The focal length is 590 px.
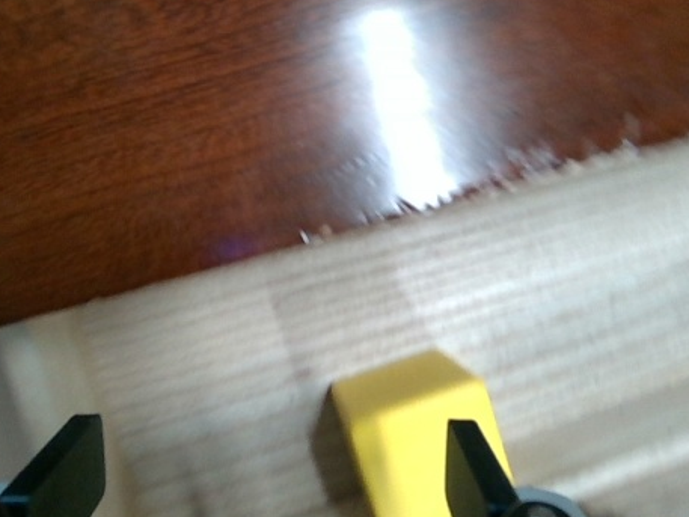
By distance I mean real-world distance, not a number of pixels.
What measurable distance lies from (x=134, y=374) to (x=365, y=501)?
0.351 feet

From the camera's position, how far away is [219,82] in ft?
0.48

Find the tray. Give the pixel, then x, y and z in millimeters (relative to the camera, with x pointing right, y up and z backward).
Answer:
(557, 264), at (92, -2, -259)

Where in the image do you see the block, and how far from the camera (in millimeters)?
(413, 439), 202 millimeters

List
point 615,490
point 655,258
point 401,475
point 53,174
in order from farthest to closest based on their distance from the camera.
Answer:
point 655,258 → point 615,490 → point 401,475 → point 53,174

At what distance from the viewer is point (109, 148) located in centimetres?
14.2

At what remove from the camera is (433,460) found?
20.3cm

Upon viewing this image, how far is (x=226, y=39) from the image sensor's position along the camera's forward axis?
0.14 m

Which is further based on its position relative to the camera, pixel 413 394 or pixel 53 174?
pixel 413 394

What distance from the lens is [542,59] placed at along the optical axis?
0.16 meters

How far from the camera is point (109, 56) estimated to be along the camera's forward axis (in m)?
0.14

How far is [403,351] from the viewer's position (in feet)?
0.82

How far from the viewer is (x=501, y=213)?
0.25 metres

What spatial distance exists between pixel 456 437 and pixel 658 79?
11.4 centimetres

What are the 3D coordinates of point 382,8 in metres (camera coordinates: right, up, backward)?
(0.010, 0.066, -0.151)

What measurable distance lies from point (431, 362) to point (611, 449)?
0.08 m

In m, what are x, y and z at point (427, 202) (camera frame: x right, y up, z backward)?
(0.022, 0.015, -0.155)

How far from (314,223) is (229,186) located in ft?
0.08

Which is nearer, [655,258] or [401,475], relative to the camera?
[401,475]
